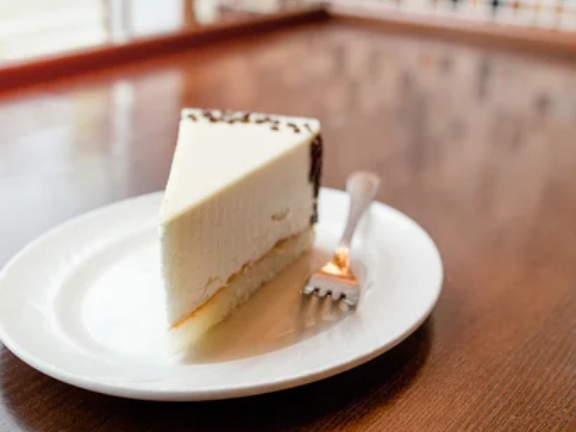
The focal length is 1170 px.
In this picture, how far from the camera is the white plate at pixel column 249, row 353? 505 millimetres.
So how far away from us is the slice of cheesecake at pixel column 235, row 210 in this picture? 537 millimetres.
what is distance of the metal fork to the camera 564 millimetres.
How far off is the surface at column 505, row 368 from whoever took this picture? 510 millimetres.
How far away from the viewer does the surface at column 105, row 411 sit? 473 millimetres.
distance camera the surface at column 464, row 211 665 millimetres.
Can you measure the white plate at pixel column 249, row 353 to the metal fork at pixel column 340, row 262? 84 millimetres.
